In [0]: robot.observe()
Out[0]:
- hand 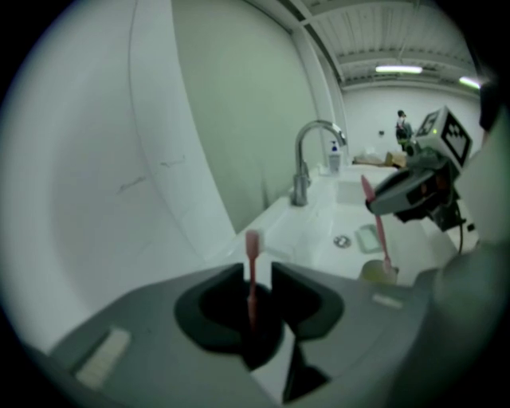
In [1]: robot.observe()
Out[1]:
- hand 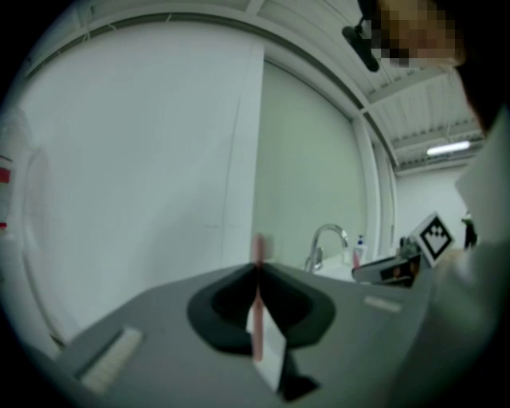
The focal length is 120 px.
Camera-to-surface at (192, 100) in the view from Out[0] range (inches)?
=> 9.7 in.
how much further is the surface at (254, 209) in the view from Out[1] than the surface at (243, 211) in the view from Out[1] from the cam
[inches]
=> 5.5 in.
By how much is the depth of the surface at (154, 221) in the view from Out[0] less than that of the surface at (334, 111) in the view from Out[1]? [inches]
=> 36.0 in.
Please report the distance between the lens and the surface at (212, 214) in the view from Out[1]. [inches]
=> 13.7 in.
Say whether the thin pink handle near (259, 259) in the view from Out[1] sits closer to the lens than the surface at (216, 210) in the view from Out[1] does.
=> Yes.
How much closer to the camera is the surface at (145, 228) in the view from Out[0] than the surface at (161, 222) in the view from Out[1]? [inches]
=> 5.6 in.
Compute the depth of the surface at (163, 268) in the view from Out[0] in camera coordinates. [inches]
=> 6.4 in.
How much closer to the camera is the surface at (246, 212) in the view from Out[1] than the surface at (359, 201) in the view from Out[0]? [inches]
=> 4.2 in.
